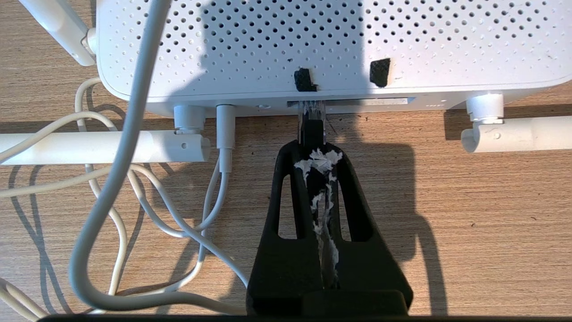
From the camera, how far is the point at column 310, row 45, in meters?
0.115
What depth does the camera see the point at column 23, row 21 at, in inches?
6.3
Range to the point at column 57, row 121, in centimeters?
12.9
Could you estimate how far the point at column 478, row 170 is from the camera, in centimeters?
14.6
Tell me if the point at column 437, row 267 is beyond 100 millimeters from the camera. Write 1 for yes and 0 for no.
1
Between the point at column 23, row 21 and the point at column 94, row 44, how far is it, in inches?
2.9
